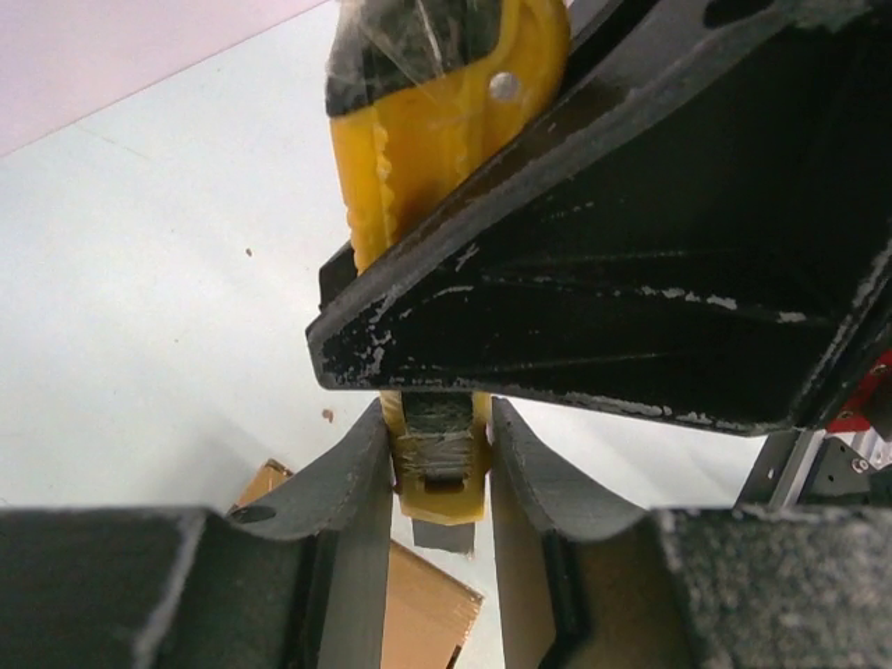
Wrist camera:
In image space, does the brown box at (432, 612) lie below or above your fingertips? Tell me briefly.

In the picture, the brown box at (432, 612) is below the fingertips.

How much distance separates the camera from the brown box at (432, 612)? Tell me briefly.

Depth: 0.36 m.

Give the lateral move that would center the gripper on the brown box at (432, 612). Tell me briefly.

Maybe 0.01 m left.

